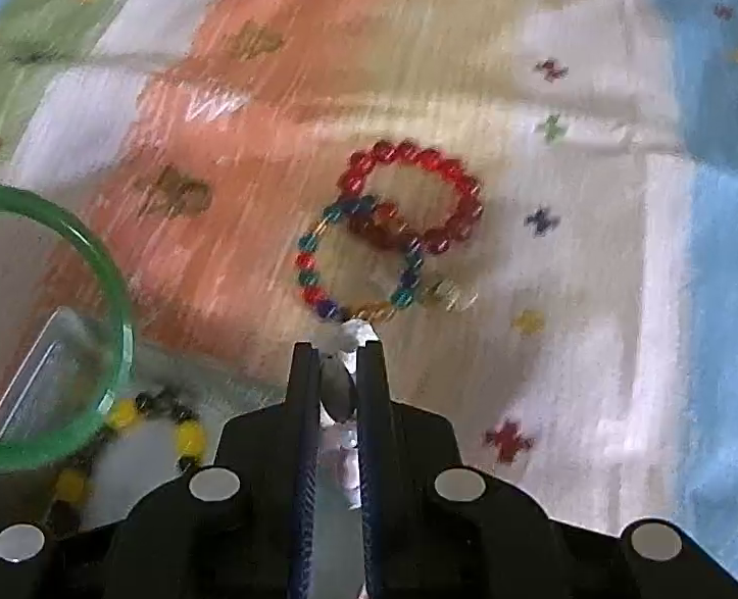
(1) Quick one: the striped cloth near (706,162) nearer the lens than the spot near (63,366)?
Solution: Nope.
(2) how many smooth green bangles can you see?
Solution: just one
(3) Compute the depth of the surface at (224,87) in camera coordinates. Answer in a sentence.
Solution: The camera's distance to the surface at (224,87) comes out to 349 millimetres.
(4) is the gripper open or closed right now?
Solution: it's nearly closed, with just a narrow gap between the jaws.
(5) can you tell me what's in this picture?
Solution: a black gripper is over a colourful patterned cloth with a red bead bracelet and a multicoloured one on it, and a green bangle and a yellow and black beaded bracelet are off to the left.
